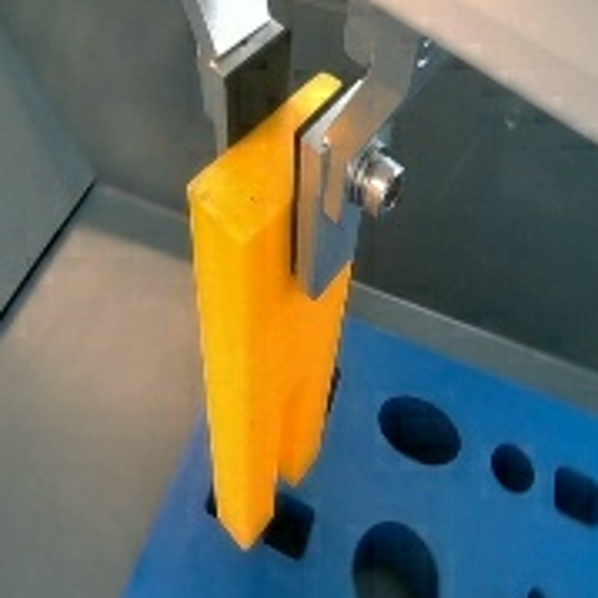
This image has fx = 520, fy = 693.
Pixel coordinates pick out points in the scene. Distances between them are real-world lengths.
The direct distance between the spot at pixel (x=212, y=182) and the spot at pixel (x=332, y=435) works out to eighteen centimetres.
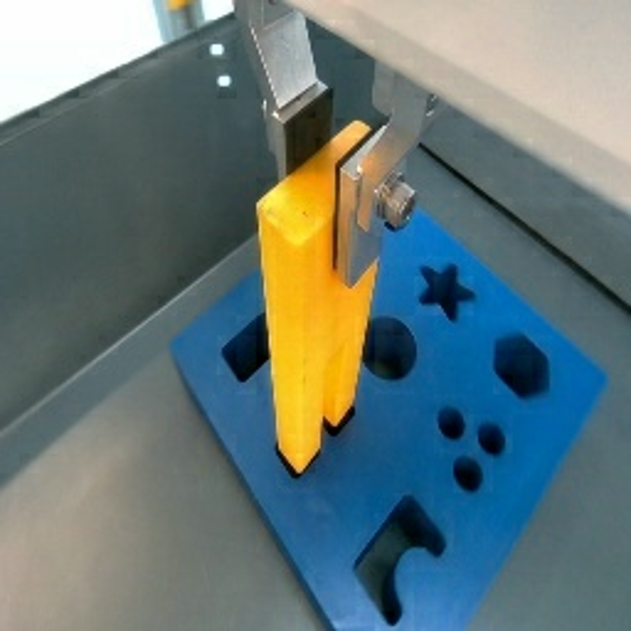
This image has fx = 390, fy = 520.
The direct distance between the spot at pixel (x=462, y=60) and the spot at pixel (x=432, y=198) works out to thirty-nine centimetres.
